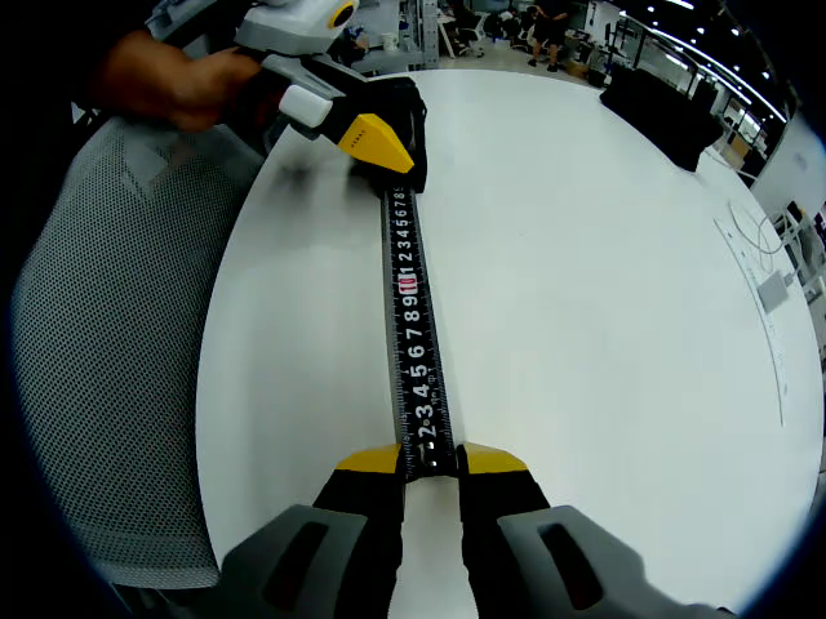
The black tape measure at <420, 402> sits 12.1 centimetres from the camera.
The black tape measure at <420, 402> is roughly 2.3 centimetres across.
